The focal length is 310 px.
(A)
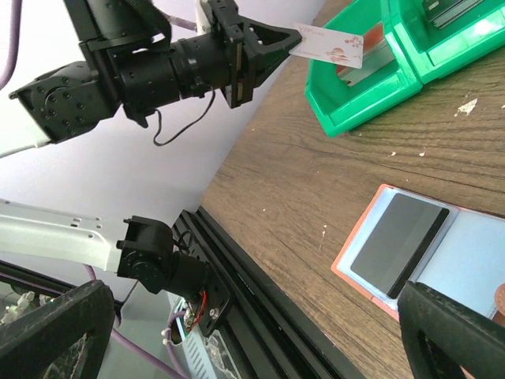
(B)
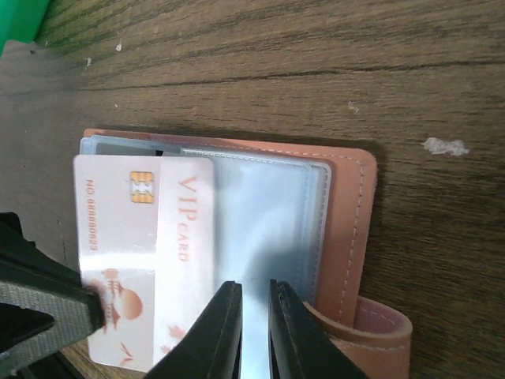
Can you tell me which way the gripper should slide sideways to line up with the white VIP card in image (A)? Right.
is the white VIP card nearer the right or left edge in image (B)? Left.
